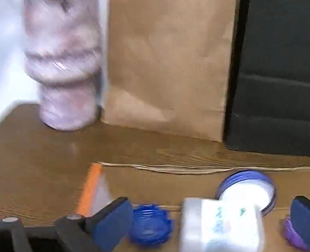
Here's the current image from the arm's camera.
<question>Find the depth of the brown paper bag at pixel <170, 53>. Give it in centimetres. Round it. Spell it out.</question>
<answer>forty-four centimetres</answer>
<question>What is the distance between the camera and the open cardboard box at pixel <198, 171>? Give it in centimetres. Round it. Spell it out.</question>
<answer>thirty-two centimetres</answer>
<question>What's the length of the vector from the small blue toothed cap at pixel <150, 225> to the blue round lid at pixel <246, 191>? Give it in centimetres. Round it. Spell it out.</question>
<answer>eleven centimetres</answer>
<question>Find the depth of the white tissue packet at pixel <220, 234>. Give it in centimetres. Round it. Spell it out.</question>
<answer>twenty-seven centimetres</answer>
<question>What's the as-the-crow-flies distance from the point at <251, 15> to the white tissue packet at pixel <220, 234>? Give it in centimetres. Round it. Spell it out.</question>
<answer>twenty-eight centimetres</answer>
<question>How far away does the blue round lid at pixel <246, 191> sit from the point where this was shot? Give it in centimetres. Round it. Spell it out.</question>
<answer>thirty-one centimetres</answer>
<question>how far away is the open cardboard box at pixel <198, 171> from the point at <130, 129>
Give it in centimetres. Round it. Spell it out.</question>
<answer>twenty-one centimetres</answer>
